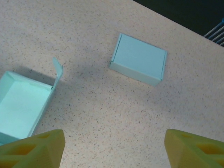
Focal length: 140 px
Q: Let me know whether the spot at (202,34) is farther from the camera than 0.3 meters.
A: Yes.
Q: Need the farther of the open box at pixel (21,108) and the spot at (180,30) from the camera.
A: spot at (180,30)
